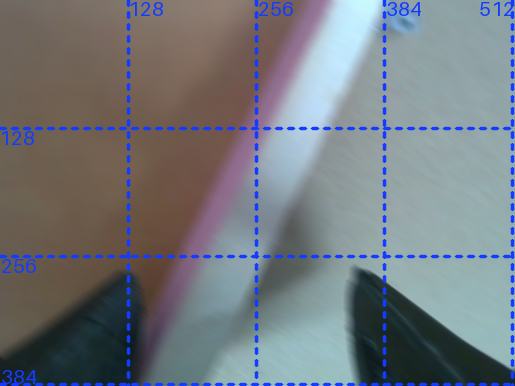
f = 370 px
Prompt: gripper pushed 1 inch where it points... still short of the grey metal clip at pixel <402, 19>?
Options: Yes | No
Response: Yes

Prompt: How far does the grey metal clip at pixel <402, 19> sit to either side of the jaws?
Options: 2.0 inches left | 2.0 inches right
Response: 2.0 inches right

